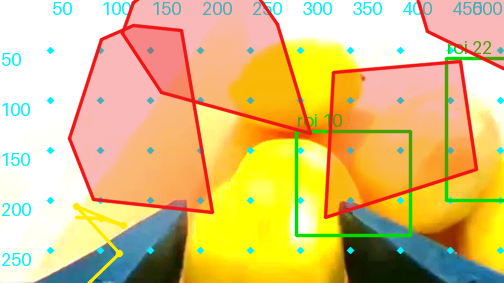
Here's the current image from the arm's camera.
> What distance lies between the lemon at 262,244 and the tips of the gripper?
2.4 centimeters
